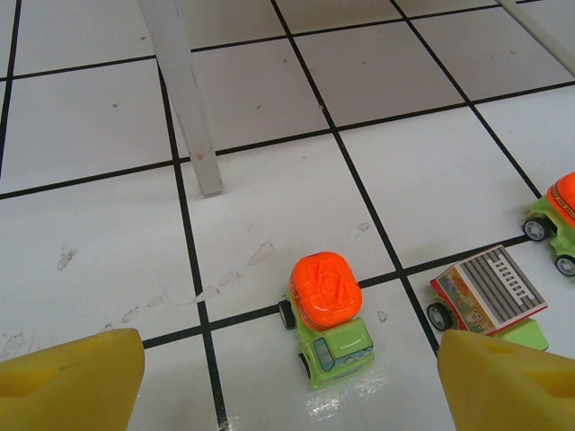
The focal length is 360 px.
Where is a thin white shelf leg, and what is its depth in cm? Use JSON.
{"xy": [184, 100], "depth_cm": 14.0}
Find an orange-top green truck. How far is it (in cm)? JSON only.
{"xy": [325, 310], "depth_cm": 13.6}
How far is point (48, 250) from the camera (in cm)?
18.0
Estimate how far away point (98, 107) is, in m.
0.230
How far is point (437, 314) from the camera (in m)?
0.162
